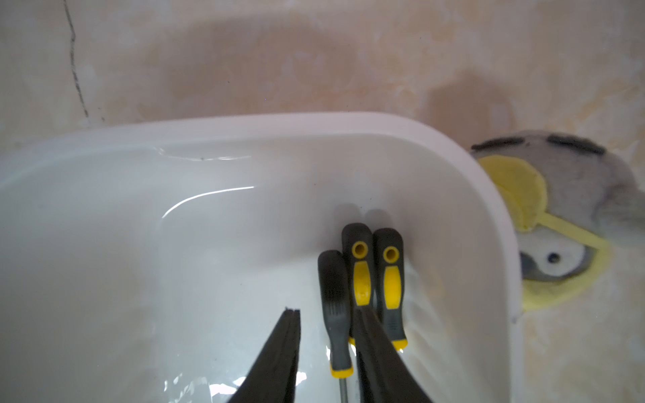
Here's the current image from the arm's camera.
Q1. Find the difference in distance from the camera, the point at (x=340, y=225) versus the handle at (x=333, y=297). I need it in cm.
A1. 2

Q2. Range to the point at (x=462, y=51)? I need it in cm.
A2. 14

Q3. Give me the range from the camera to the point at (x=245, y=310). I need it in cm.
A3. 13

